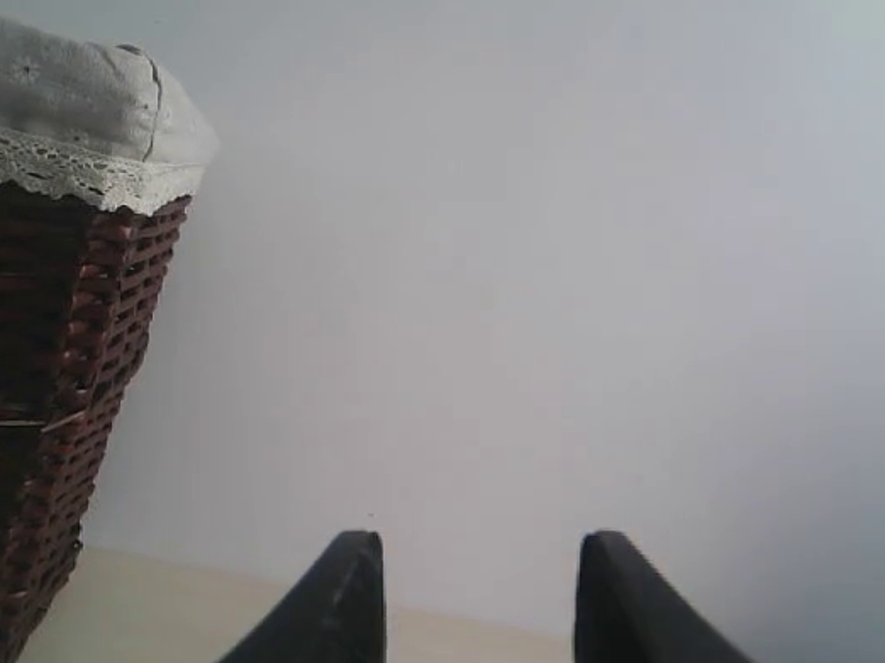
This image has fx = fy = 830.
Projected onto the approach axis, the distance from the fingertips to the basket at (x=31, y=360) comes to 27.1 cm.
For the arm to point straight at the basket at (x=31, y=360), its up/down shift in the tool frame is 6.6 cm down.
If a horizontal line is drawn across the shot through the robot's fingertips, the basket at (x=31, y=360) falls above it.
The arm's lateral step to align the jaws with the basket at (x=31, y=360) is 20.7 cm left.
